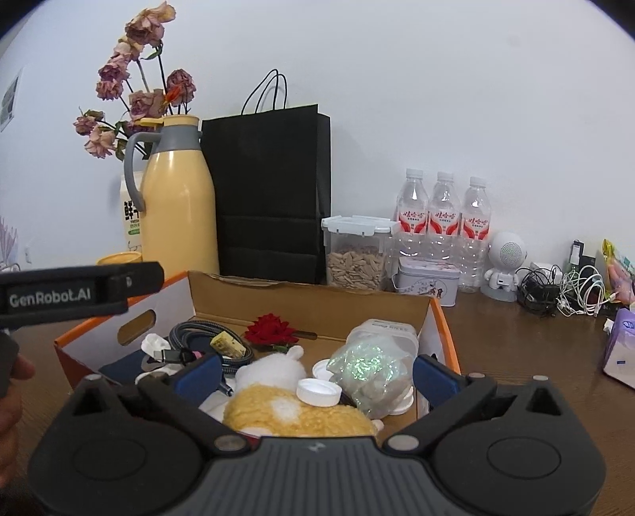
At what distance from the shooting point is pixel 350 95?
1.649ft

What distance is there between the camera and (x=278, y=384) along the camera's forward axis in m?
0.198

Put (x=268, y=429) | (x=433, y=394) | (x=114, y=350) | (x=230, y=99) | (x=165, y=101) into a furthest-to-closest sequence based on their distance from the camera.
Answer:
(x=230, y=99) > (x=165, y=101) > (x=114, y=350) > (x=268, y=429) > (x=433, y=394)

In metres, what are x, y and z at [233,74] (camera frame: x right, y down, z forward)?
(-0.194, -0.489, 0.531)

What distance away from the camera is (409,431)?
6.1cm

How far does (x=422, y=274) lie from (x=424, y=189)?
7.50 inches

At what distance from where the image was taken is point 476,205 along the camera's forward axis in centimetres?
48.2

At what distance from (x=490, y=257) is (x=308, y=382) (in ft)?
1.563

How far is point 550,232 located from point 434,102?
1.205 feet

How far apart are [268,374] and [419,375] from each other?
0.122 metres

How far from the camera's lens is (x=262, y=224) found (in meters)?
0.520

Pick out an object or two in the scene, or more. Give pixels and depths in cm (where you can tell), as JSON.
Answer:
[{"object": "small white robot speaker", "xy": [504, 266], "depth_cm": 48.9}, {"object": "open cardboard box", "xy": [310, 306], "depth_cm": 35.3}, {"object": "coiled braided cable", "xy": [193, 334]}, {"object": "glittery clear bag", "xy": [369, 369]}]

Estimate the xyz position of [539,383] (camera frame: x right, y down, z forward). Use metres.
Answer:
(0.072, 0.031, 0.073)

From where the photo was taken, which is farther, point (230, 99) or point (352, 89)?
point (230, 99)

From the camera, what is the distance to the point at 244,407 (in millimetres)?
168

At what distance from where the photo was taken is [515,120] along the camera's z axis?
0.432 metres

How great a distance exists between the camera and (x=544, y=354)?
0.310 m

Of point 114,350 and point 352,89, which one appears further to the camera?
point 352,89
